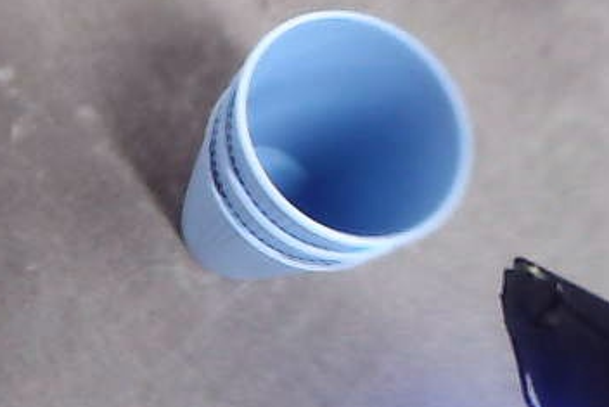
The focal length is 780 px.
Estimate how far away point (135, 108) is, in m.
0.401
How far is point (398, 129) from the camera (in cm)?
29.8
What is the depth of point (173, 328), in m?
0.368
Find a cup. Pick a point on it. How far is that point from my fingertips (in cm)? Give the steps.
Where the fingertips would meet: at (249, 318), depth ≈ 12.3 cm
Cup: at (336, 155), depth ≈ 34.3 cm
Forward = object depth - fingertip depth = 34.3 - 12.3 = 22.0 cm
Right of the fingertips ≈ 4.0 cm
Down from the fingertips ≈ -1.8 cm
Distance = √(forward² + right² + down²) = √(22.0² + 4.0² + (-1.8)²) = 22.4 cm
